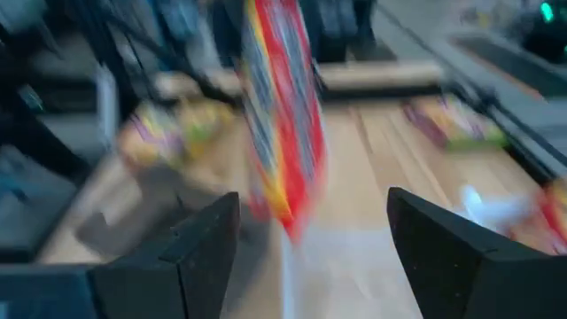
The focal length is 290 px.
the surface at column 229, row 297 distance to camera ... 12.7 inches
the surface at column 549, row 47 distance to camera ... 105.7 inches
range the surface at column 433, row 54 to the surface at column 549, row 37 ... 40.4 inches
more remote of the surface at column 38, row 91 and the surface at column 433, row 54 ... The surface at column 433, row 54
